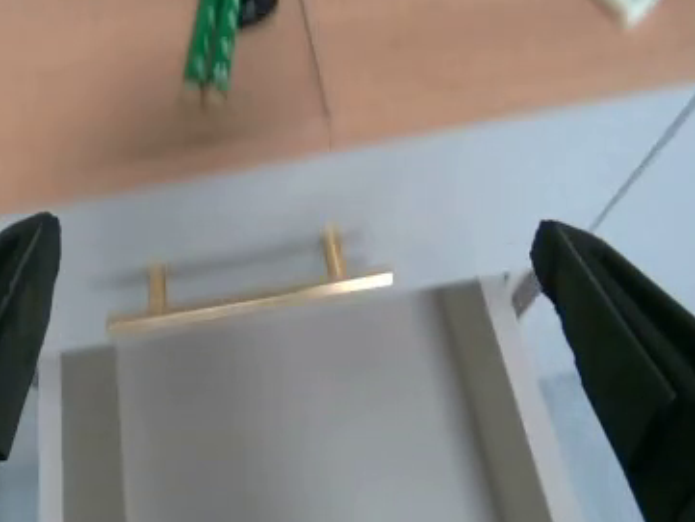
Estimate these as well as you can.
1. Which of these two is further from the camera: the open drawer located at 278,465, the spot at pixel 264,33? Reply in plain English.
The open drawer located at 278,465 is the farther one.
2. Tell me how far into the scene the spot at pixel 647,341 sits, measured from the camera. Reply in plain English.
9.6 centimeters, roughly.
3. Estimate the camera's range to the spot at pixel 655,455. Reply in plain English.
I'd estimate 9.5 centimeters.
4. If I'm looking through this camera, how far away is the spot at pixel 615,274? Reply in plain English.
The spot at pixel 615,274 sits about 10.8 centimeters away.
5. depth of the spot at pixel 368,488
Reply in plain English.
About 57.9 centimeters from the camera.
